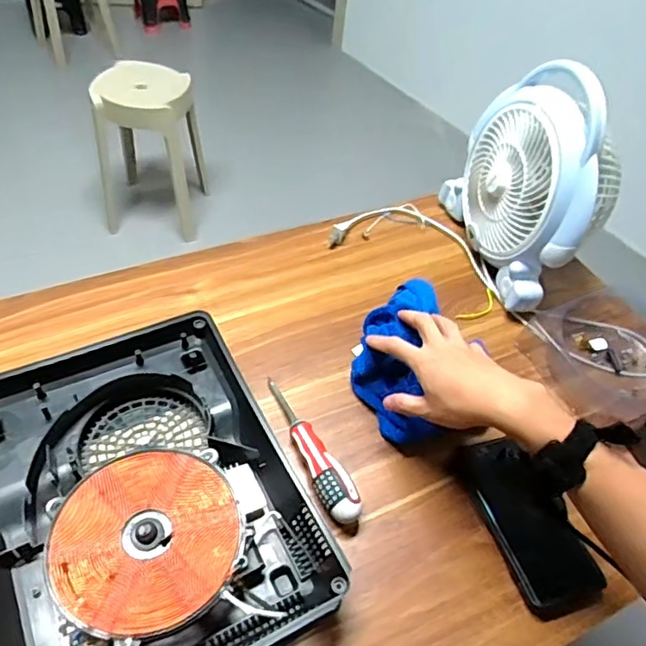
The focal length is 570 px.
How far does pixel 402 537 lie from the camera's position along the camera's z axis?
1.762 feet

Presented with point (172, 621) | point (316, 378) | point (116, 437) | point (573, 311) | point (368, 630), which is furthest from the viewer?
point (573, 311)

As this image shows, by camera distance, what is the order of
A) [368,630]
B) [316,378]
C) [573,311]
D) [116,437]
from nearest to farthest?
[368,630] → [116,437] → [316,378] → [573,311]

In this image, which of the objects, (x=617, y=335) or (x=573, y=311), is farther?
(x=573, y=311)

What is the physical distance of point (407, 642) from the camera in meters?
0.48

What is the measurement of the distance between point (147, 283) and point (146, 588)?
39.7 centimetres

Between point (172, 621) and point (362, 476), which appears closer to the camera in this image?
point (172, 621)

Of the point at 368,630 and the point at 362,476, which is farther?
the point at 362,476

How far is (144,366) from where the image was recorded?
61.0 cm

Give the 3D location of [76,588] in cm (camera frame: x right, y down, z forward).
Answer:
(-19.3, 20.8, 43.5)

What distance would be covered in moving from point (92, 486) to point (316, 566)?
0.21 metres

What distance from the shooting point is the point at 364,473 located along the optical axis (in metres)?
0.58

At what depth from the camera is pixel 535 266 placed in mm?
729

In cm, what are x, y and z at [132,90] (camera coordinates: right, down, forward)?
(-55.1, -67.2, 165.7)

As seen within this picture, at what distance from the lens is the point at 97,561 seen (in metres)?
0.45

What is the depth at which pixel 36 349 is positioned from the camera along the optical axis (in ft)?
2.06

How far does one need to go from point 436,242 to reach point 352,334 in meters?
0.22

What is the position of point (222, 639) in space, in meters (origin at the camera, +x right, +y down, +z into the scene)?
(-0.082, 0.256, 0.449)

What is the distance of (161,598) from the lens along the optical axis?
0.44 m

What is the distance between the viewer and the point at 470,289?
0.80 m

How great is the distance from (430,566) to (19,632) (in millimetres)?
351

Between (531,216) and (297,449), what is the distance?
41.6 centimetres

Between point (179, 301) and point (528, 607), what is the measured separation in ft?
1.66
